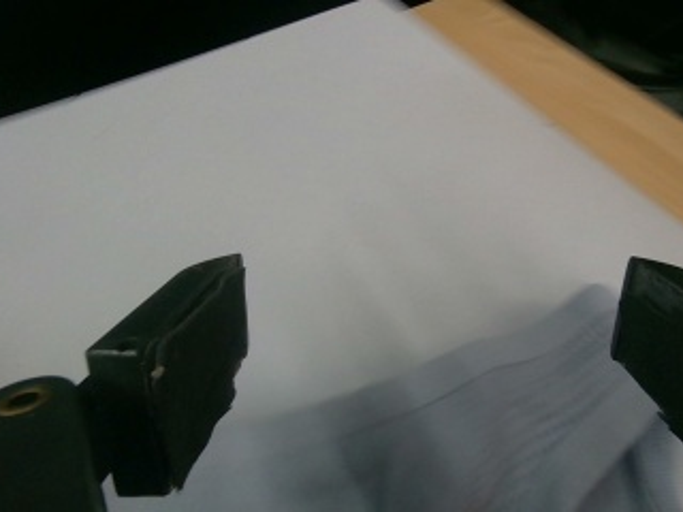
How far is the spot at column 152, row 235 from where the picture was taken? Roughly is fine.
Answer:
It's about 255 mm away.
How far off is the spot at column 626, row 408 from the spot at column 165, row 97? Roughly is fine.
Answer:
They're about 325 mm apart.
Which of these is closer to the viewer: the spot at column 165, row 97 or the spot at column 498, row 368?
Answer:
Should be the spot at column 498, row 368.
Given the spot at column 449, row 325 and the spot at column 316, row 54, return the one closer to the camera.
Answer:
The spot at column 449, row 325, it seems.
